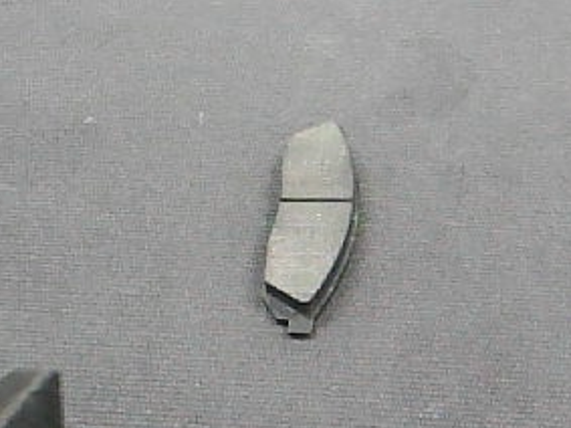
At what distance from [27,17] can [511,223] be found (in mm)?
294

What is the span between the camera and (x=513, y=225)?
0.43 metres

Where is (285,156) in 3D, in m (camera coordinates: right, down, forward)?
(0.000, -0.027, 0.461)

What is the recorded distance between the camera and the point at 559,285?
0.41 metres

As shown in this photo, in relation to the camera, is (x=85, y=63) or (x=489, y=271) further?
(x=85, y=63)

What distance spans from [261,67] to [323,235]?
0.408 ft

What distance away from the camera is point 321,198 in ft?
1.45

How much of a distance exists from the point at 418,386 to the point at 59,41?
28.1 centimetres

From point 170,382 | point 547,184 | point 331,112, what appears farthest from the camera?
point 331,112

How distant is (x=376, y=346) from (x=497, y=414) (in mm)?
56

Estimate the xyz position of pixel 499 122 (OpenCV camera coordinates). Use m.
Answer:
(0.103, -0.044, 0.473)

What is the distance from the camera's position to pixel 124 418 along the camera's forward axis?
0.40m

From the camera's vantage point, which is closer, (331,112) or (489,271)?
(489,271)

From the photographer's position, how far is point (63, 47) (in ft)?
1.77

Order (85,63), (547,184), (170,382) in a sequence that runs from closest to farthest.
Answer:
(170,382) → (547,184) → (85,63)

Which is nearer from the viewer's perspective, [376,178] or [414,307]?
[414,307]

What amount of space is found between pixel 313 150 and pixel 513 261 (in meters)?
0.11

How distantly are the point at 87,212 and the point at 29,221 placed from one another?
26mm

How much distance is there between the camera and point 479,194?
1.464 feet

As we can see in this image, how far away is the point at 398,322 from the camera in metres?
0.41

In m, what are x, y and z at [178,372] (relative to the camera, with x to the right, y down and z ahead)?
(-0.042, 0.063, 0.407)

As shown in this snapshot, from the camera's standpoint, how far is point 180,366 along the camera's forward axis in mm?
408

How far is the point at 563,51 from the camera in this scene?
1.640ft
